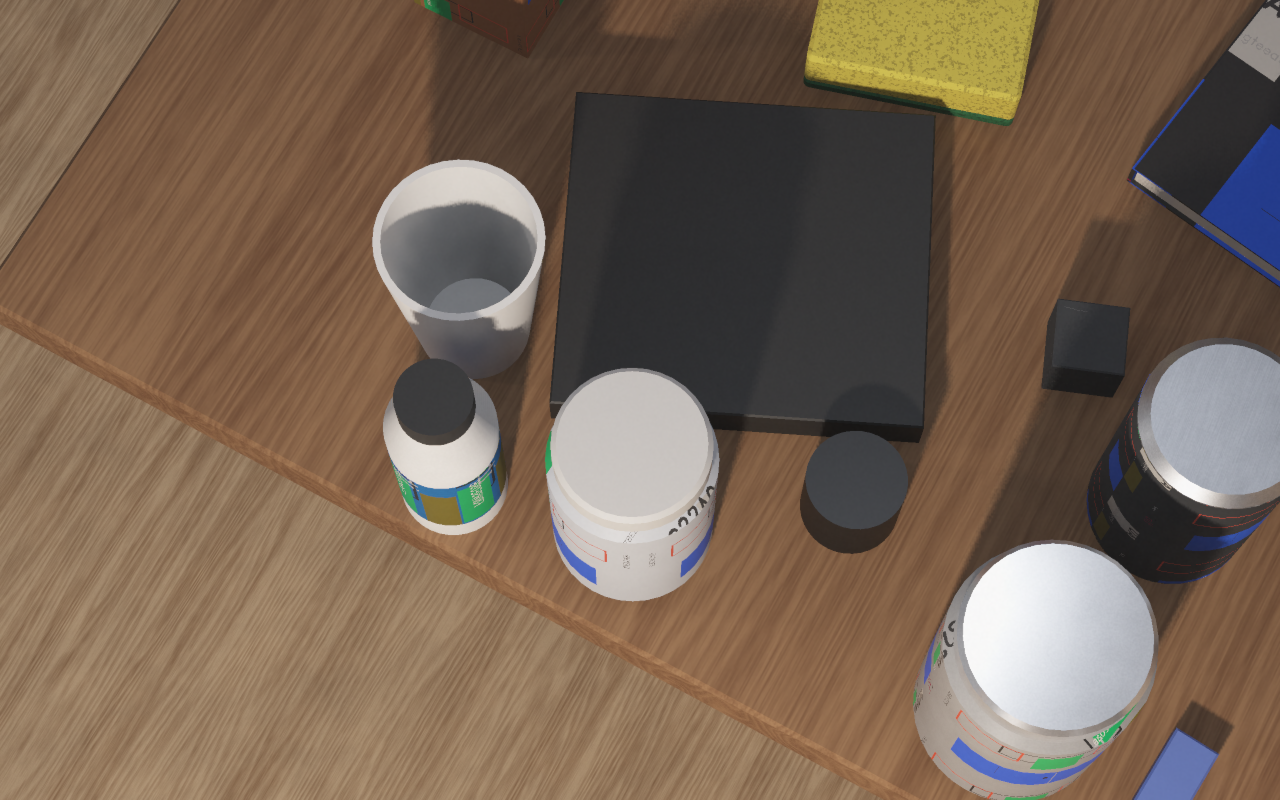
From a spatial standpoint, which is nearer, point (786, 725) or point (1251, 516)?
point (1251, 516)

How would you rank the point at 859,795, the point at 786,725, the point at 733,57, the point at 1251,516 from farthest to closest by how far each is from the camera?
1. the point at 859,795
2. the point at 733,57
3. the point at 786,725
4. the point at 1251,516

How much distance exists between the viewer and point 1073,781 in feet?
3.31

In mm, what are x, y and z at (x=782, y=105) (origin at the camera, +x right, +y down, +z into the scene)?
(61, -125, 1086)

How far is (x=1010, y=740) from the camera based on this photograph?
910mm

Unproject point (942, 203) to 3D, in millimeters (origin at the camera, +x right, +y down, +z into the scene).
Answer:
(130, -84, 1095)

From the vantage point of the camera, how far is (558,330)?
1.05 m

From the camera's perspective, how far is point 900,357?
1.05m

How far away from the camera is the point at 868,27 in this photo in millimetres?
1089

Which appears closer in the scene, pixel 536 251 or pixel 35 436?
pixel 536 251

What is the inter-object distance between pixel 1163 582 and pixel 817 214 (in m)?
0.21

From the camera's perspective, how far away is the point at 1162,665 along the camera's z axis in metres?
1.03

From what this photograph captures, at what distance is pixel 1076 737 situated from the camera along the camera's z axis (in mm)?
897

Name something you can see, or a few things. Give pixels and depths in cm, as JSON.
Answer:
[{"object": "jar", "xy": [632, 483], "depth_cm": 93.5}, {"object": "can", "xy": [1191, 463], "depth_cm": 93.1}]

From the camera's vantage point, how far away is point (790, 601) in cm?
104.1

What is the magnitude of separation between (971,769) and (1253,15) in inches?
14.28

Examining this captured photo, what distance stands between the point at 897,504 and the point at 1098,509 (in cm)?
8.3

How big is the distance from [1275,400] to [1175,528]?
2.52 inches
